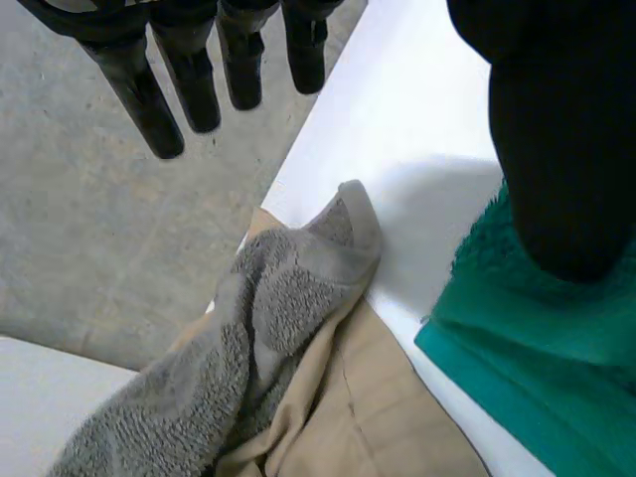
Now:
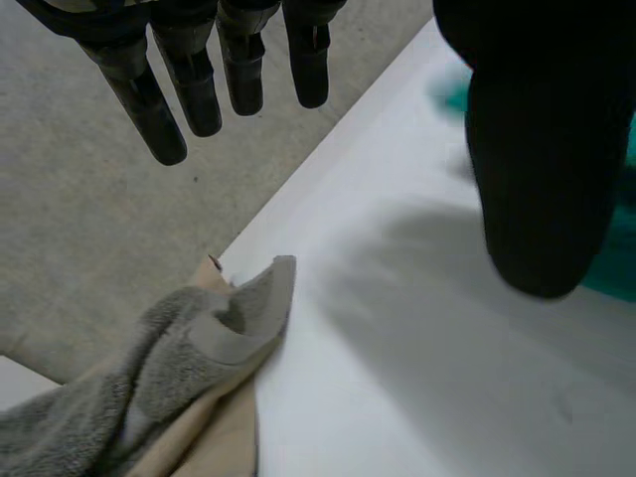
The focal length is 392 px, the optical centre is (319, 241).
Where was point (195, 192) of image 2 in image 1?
[216, 154]
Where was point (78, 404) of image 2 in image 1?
[203, 359]
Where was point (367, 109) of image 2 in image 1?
[378, 23]
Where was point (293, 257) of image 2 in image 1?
[359, 181]
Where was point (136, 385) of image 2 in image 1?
[254, 329]
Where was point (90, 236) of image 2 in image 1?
[126, 221]
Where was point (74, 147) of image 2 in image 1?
[86, 134]
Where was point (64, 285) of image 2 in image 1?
[113, 276]
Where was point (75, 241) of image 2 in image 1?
[112, 231]
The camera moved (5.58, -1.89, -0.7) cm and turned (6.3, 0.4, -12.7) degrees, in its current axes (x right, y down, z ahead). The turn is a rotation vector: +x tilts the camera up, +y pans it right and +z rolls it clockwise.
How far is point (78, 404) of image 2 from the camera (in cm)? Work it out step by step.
Same point in image 1: (203, 359)
Lens distortion: small
With the camera's turn undone = (203, 359) rotated by (-6.3, -0.4, 12.7) degrees = (167, 377)
Disparity in x = 167 − 78 = 89 px
Pixels from centre = 167 − 319 = -152 px
Depth = (focal length × move right − pixels from centre × move ahead) / disparity = (392 × 5.58 − (-152) × (-0.7)) / 89 = (2187.36 − 106.4) / 89 = 2080.96 / 89 = 23.4 cm
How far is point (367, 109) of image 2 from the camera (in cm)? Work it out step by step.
Same point in image 1: (378, 23)
Lens distortion: small
With the camera's turn undone = (378, 23) rotated by (-6.3, -0.4, 12.7) degrees = (412, 93)
Disparity in x = 412 − 367 = 45 px
Pixels from centre = 412 − 319 = 93 px
Depth = (focal length × move right − pixels from centre × move ahead) / disparity = (392 × 5.58 − 93 × (-0.7)) / 45 = (2187.36 − (-65.1)) / 45 = 2252.46 / 45 = 50.1 cm
